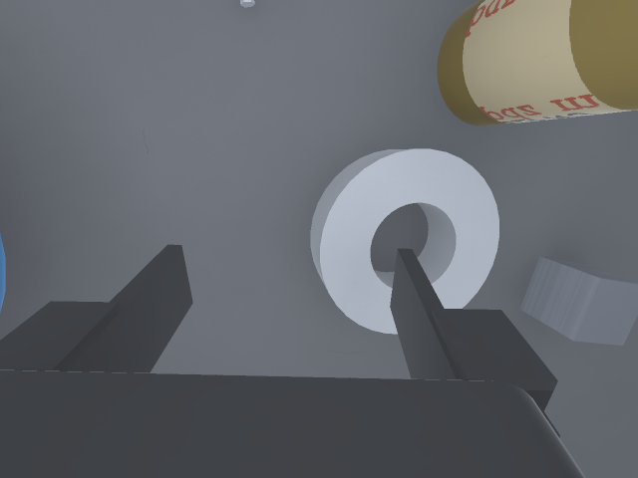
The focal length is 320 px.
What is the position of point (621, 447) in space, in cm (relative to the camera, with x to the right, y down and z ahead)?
(18.6, 12.9, 19.6)

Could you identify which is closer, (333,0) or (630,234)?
(333,0)

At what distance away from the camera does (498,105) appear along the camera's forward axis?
97mm

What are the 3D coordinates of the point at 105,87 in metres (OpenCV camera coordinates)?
(-0.065, -0.046, 0.096)

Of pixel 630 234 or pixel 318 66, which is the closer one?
pixel 318 66

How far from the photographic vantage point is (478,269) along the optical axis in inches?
4.62

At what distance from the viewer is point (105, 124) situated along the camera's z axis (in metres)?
0.099

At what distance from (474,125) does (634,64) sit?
0.062m

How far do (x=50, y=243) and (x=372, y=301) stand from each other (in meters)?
0.110

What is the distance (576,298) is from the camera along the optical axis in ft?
0.416

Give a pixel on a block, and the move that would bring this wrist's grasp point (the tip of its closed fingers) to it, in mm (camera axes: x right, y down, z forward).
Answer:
(582, 301), offset (112, 13, 25)

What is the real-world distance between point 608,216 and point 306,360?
153mm

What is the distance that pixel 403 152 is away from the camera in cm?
10.0

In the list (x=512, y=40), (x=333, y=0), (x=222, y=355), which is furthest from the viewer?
(x=222, y=355)

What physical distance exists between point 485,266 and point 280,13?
11.1cm

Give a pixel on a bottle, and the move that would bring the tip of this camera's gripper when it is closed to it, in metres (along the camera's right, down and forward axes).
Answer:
[539, 60], offset (0.062, -0.054, -0.024)

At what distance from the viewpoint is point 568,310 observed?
12.9cm

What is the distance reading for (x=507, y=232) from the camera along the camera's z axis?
138 millimetres

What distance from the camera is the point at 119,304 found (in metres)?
0.068
